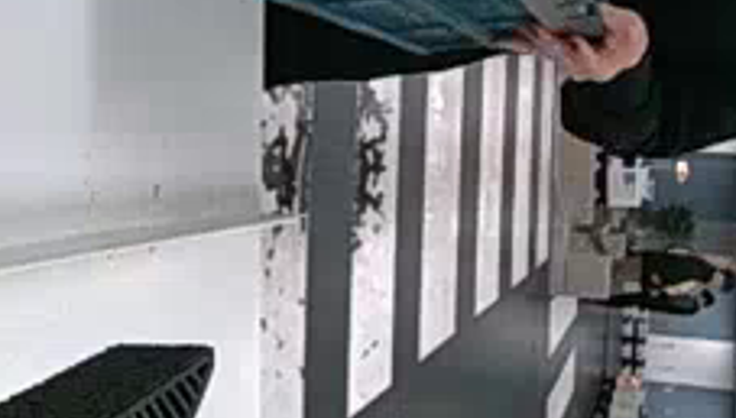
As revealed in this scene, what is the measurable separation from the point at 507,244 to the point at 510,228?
12.3 cm

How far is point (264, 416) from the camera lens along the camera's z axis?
7.046 ft

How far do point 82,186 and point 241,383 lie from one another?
0.251 m

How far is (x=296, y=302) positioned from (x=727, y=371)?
1391.3cm

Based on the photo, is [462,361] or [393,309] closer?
[393,309]

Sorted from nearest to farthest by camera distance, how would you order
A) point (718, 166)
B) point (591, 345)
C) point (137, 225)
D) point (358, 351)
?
point (137, 225) → point (358, 351) → point (591, 345) → point (718, 166)

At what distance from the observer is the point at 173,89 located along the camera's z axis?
55.1 cm

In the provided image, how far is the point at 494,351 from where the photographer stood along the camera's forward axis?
4.699m

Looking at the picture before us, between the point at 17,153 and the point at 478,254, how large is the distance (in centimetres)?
382.7

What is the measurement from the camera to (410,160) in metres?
3.076

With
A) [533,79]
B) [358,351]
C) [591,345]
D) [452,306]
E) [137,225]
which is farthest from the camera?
[591,345]

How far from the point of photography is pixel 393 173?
2.908 metres

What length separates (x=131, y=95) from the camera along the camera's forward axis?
20.25 inches

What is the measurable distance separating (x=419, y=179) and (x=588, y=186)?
4984mm

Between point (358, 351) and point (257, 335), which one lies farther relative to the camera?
point (358, 351)

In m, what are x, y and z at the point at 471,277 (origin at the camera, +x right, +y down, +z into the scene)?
(0.611, 0.395, 4.089)

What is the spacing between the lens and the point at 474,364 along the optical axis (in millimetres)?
4259

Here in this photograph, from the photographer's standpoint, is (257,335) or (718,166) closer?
(257,335)

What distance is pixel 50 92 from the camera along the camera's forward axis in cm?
45.9

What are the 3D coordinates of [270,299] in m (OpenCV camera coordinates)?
(-0.273, 0.261, 2.135)

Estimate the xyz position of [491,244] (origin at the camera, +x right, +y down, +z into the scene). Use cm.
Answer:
(79.4, 22.8, 446.7)

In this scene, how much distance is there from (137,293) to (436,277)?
9.813ft

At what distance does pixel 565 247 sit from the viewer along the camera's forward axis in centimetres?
679.0
